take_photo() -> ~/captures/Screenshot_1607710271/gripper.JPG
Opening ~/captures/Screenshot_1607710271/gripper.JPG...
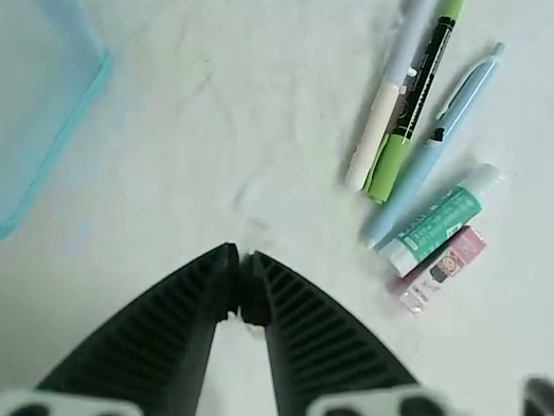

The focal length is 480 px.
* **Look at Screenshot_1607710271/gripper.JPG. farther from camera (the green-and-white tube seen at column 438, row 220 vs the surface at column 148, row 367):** the green-and-white tube seen at column 438, row 220
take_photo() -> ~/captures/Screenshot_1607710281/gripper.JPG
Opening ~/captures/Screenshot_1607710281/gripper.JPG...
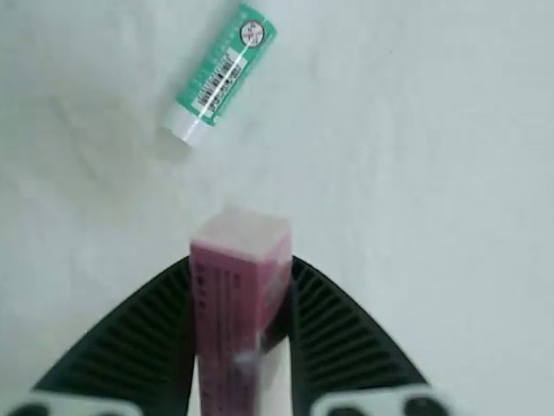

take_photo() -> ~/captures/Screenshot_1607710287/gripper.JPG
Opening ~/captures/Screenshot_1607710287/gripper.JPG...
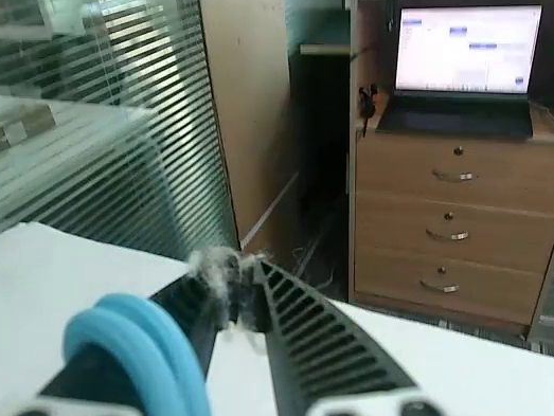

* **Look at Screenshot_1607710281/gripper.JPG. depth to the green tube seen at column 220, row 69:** 20.1 cm
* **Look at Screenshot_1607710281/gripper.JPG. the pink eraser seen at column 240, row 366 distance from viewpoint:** 11.6 cm
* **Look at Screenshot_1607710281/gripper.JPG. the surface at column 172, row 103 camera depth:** 20.6 cm
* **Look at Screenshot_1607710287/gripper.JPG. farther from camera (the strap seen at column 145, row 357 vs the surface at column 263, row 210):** the surface at column 263, row 210
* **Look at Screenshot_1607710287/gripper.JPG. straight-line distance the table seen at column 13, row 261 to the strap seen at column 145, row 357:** 67.8 cm
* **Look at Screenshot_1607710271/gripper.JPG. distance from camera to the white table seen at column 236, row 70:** 26.8 cm
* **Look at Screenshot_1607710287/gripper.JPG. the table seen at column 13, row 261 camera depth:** 67.2 cm
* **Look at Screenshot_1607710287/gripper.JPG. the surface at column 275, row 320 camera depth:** 10.8 cm
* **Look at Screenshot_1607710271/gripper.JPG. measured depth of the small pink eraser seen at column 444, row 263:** 26.1 cm
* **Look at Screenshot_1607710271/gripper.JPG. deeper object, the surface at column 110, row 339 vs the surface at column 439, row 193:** the surface at column 439, row 193
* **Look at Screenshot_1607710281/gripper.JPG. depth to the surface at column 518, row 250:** 22.1 cm
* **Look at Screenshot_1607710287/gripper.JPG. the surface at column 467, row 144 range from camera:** 114.8 cm
